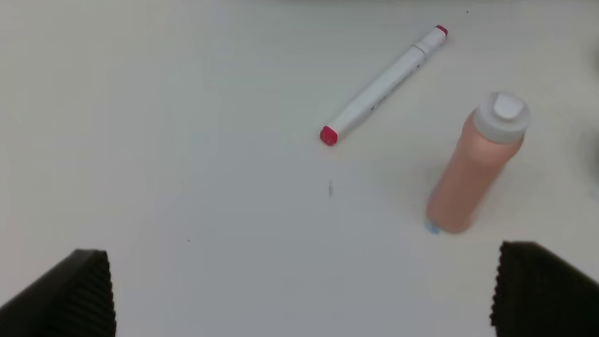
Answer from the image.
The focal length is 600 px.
If the image were rotated 180 degrees in its own plane, which side of the pink bottle located at column 492, row 139 would the marker located at column 364, row 104 be on, left or right? Answer in JSON. -> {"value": "right"}
From the camera's view, the space between the pink bottle located at column 492, row 139 and the marker located at column 364, row 104 lies on which side of the pink bottle located at column 492, row 139, left or right? Answer in JSON. -> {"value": "left"}
